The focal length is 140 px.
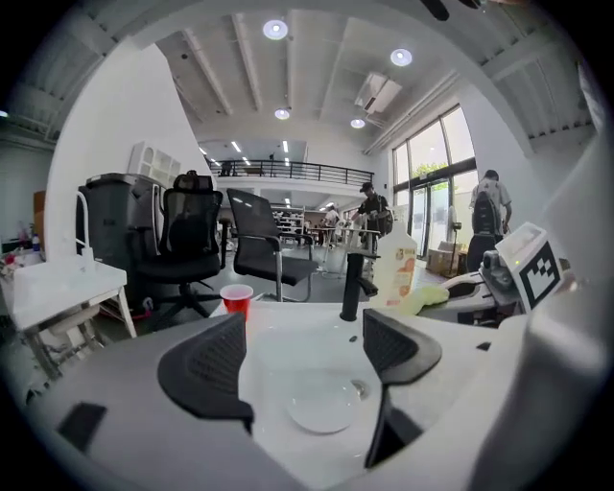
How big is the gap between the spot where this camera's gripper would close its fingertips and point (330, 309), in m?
0.319

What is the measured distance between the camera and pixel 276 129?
15.826 ft

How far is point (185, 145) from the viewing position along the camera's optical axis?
2104mm

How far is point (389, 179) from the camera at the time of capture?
4.856 metres

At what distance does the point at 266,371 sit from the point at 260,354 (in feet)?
0.136

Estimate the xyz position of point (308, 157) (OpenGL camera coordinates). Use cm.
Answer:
(14.4, 348.6, -545.2)

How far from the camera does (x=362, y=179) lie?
19.156 feet

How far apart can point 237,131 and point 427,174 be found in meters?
6.837

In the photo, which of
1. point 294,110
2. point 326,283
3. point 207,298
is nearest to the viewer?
point 207,298

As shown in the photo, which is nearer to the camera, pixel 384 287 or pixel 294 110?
pixel 384 287

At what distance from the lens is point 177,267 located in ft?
2.192

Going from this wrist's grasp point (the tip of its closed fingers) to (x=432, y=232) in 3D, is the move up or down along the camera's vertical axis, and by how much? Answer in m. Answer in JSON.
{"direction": "up", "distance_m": 0.339}

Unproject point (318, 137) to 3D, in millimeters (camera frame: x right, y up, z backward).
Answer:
(536, 4301, -5162)

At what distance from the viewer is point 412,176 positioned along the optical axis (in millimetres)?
4026

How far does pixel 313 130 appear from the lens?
16.480 feet

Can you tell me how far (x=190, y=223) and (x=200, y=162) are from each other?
293.0 cm

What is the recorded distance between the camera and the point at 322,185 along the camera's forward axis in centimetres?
575.4

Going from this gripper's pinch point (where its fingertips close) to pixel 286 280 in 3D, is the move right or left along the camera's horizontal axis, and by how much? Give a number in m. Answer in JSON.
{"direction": "left", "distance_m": 0.108}

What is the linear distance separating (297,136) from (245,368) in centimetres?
661.4

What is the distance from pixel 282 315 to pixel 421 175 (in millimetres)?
5413

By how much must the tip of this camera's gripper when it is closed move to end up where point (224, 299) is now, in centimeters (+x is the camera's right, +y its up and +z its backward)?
(-18.2, -7.1, -17.0)

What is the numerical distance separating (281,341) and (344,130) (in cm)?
712.2

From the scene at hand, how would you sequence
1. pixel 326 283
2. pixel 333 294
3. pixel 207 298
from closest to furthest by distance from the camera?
pixel 207 298, pixel 333 294, pixel 326 283

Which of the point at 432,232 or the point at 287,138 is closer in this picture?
the point at 432,232

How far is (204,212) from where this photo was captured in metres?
1.098

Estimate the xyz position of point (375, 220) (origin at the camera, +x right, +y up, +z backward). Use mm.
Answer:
(1106, 351, -2122)

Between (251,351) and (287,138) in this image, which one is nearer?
(251,351)
